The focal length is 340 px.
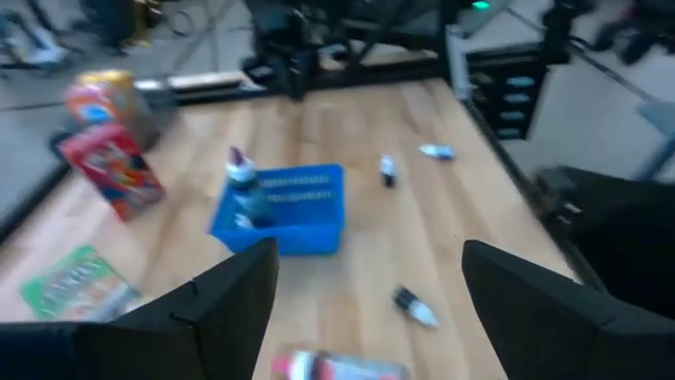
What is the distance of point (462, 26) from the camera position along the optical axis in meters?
0.71

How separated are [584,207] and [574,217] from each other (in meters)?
0.03

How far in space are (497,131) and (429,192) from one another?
0.47 metres

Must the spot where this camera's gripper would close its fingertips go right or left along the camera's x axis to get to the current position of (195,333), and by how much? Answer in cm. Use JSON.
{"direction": "left", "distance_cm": 3.5}

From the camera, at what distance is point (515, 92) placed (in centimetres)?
78.2

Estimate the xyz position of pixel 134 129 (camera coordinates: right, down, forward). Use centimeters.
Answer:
(-37.2, -11.4, 61.3)

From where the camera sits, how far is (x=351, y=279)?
0.40 meters

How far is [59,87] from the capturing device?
10.966 ft

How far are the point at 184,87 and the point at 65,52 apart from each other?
413.1 centimetres

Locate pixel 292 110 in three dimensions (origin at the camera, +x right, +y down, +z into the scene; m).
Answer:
(-0.101, -0.173, 0.722)

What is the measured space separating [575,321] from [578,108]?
1.24 metres

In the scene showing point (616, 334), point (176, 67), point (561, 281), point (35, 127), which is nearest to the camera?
point (616, 334)

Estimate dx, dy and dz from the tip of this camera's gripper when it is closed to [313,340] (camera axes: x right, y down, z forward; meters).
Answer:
(-0.037, 0.131, 0.237)

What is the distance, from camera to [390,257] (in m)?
0.42

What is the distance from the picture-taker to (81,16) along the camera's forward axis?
147.14 inches

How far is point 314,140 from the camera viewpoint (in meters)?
0.63

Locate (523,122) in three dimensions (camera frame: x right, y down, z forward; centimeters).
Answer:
(44.8, -16.9, 83.1)

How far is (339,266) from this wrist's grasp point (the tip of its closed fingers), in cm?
31.1

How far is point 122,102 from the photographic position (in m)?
0.60

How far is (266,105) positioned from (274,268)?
0.70m

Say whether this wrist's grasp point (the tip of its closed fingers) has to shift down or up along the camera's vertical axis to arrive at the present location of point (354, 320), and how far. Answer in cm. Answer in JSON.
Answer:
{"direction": "down", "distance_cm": 11.6}

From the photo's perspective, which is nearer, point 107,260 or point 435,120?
point 107,260

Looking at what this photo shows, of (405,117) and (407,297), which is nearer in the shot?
(407,297)

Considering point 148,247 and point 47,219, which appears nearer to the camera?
point 148,247

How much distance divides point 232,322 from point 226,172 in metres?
0.54

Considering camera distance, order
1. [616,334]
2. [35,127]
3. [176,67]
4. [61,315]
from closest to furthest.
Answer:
[616,334], [61,315], [35,127], [176,67]

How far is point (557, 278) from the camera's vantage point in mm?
77
